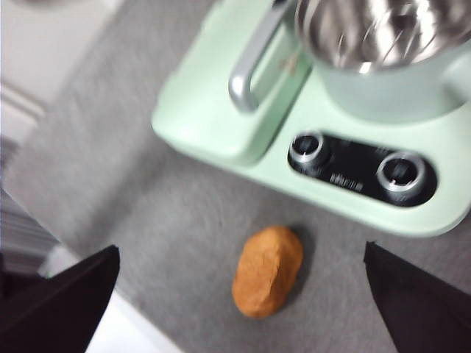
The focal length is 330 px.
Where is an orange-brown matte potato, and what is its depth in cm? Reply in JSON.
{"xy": [270, 260], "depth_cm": 31.4}
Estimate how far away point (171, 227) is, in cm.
44.7
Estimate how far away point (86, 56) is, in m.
0.786
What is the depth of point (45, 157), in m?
0.678
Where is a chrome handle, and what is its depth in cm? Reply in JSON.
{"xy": [244, 99], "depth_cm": 32.7}
